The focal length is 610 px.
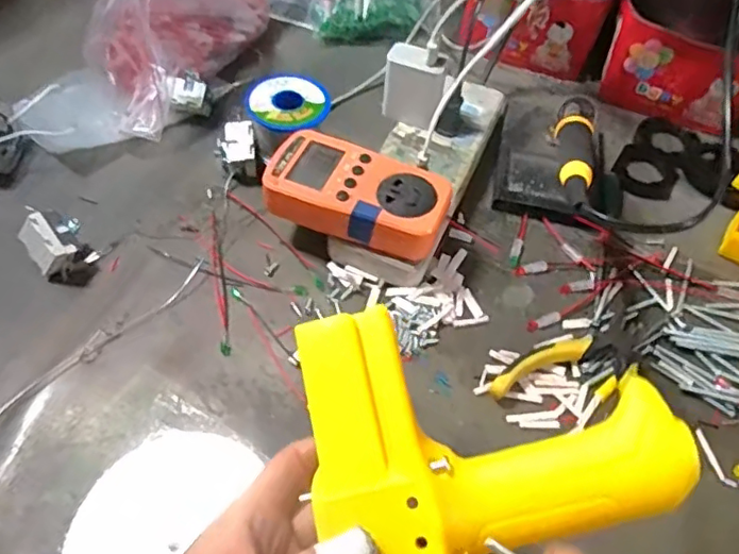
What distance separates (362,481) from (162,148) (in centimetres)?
38.3

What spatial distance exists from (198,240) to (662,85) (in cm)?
44.6

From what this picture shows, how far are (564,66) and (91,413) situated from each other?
1.712 feet

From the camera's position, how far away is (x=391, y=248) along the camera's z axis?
42.2 cm

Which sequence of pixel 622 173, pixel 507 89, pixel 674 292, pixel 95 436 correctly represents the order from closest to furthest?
pixel 95 436 < pixel 674 292 < pixel 622 173 < pixel 507 89

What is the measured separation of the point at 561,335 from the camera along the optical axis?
0.439 meters

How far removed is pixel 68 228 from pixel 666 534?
0.444m

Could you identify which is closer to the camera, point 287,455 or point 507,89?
point 287,455

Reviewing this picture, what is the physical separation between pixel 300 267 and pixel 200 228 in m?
0.085

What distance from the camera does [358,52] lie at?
64.0cm

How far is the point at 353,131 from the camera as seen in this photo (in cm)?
56.0

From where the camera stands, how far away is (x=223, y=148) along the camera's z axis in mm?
488

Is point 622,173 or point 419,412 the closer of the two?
point 419,412

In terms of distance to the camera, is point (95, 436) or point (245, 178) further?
point (245, 178)

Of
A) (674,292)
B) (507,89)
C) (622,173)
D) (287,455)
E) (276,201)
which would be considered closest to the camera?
(287,455)

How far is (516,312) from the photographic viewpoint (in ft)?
1.478

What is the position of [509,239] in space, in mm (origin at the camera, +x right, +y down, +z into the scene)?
(113, -30, 490)

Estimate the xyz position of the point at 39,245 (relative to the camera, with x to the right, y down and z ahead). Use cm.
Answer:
(-22.9, -2.2, 42.5)

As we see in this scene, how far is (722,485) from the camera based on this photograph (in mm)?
384

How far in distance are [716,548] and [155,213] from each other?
44.6cm

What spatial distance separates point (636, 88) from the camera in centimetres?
58.1

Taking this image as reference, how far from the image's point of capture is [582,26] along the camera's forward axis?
22.68 inches

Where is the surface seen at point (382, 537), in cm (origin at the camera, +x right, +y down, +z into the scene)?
(0.5, 10.0, 23.4)
